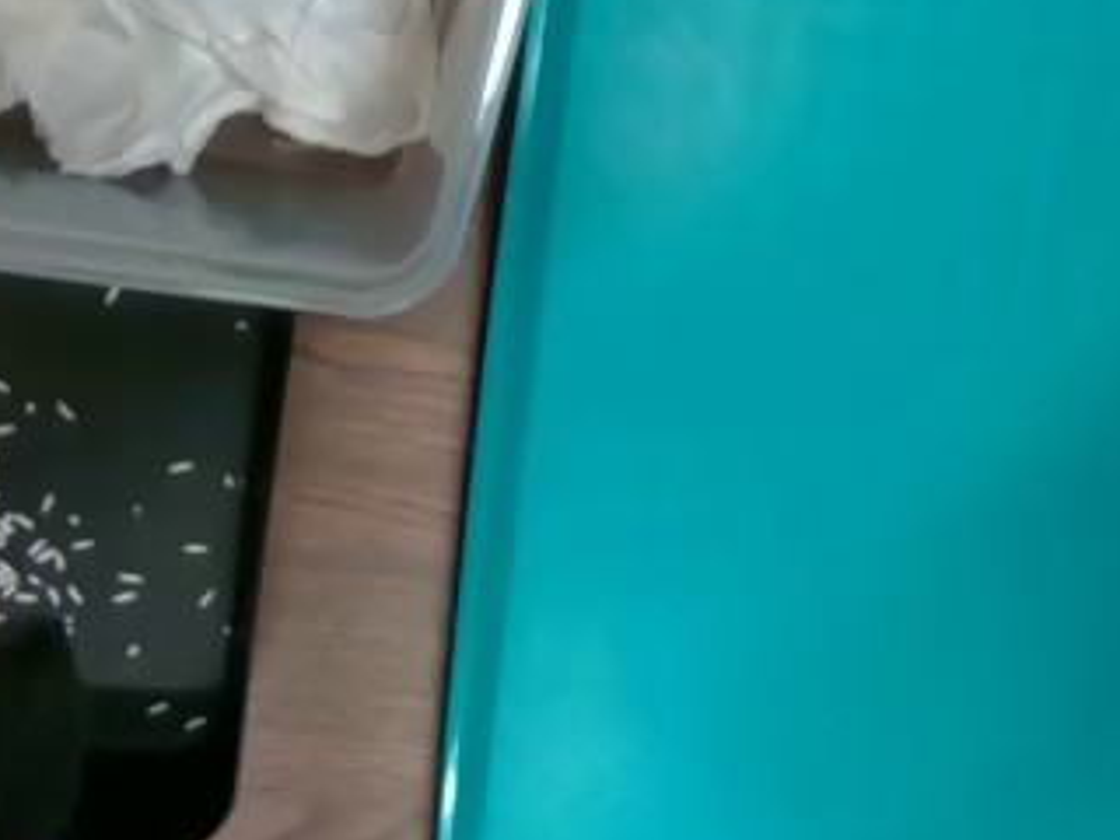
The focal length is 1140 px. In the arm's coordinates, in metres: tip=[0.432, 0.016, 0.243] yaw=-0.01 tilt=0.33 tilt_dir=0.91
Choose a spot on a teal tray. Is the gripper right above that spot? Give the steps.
Teal tray: pixel (981, 120)
Going straight down, the gripper lands at: (452, 230)
Offset right in the picture ~ 0.164 m
Offset up in the picture ~ 0.032 m
Picture right, in the arm's axes = (cos(yaw), sin(yaw)) = (cos(-0.01), sin(-0.01)) = (1.000, -0.010)
Picture up, in the arm's axes = (-sin(yaw), cos(yaw)) = (0.010, 1.000)
Move = offset right * picture right + offset up * picture up = 0.164 * (1.000, -0.010) + 0.032 * (0.010, 1.000) = (0.164, 0.030) m
New position = tip + move = (0.432, 0.016) + (0.164, 0.030) = (0.596, 0.046) m
Distance to move = sqrt(0.164**2 + 0.030**2) = 0.167 m
Lined up (within 0.02 m)? 0.167 >= 0.02, so no
